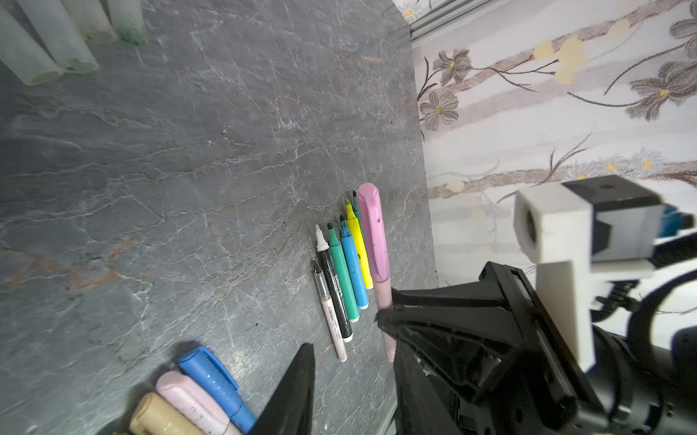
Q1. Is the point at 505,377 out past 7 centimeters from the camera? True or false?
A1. true

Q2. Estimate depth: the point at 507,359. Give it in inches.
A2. It's 5.6 inches away.

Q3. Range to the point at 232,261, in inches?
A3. Roughly 7.6 inches from the viewpoint.

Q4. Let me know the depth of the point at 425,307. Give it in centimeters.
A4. It's roughly 16.3 centimeters from the lens.

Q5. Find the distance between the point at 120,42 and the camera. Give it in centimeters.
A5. I'd estimate 14.7 centimeters.

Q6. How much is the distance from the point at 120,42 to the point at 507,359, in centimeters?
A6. It's about 28.9 centimeters.

